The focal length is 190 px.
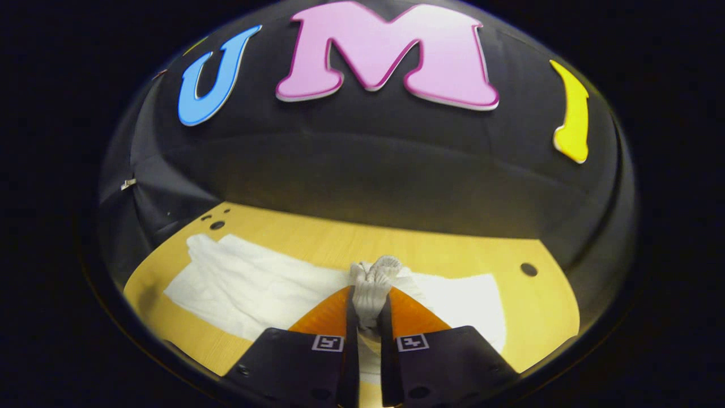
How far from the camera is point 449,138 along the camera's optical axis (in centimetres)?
22.0

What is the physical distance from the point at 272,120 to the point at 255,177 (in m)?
0.158

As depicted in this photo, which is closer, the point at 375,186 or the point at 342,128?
the point at 342,128

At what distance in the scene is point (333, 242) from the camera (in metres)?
0.331

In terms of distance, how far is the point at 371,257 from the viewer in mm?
295

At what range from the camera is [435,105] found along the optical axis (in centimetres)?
19.0

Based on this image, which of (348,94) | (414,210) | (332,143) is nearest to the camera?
(348,94)

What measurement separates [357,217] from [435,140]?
0.752 ft

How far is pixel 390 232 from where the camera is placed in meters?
0.365

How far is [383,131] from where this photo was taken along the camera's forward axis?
9.12 inches

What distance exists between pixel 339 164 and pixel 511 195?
1.072 ft

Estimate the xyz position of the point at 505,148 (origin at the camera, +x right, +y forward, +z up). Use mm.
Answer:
(223, 205, 107)

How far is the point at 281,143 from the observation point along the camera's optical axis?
272 millimetres

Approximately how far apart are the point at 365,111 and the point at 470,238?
0.347 m

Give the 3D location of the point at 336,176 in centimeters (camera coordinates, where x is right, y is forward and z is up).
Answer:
(-4.6, 30.4, 6.3)

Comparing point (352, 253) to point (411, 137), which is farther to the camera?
point (352, 253)

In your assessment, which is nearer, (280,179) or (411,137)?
(411,137)

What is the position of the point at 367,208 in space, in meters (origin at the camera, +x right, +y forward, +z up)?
(0.008, 0.349, 0.001)

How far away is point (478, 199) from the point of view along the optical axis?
283 millimetres

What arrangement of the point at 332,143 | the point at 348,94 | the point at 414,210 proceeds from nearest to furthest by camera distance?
the point at 348,94 < the point at 332,143 < the point at 414,210

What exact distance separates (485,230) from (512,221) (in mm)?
73

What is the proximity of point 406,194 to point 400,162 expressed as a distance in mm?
68

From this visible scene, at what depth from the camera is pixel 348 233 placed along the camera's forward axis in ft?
1.176
